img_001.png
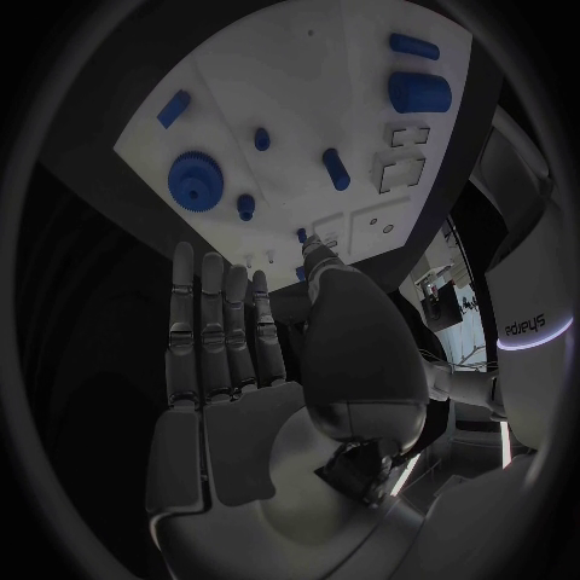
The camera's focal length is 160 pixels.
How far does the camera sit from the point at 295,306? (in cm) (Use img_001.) 57.7 centimeters
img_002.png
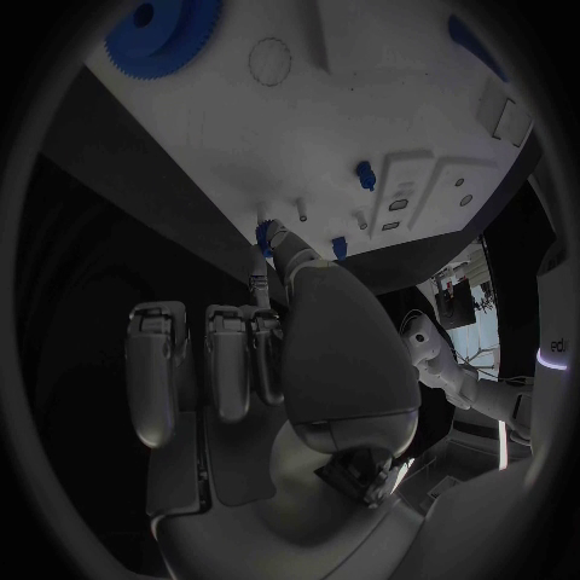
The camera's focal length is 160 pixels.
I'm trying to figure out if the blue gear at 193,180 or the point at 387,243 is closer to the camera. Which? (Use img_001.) The blue gear at 193,180
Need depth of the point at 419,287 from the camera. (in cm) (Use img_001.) 148.0 centimeters
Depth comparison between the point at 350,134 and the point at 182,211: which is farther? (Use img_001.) The point at 182,211
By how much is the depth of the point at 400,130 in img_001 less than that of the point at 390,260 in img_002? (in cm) 19.2 centimeters
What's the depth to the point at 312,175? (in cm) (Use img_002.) 12.8 centimeters
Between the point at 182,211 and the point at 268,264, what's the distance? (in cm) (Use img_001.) 18.4 centimeters
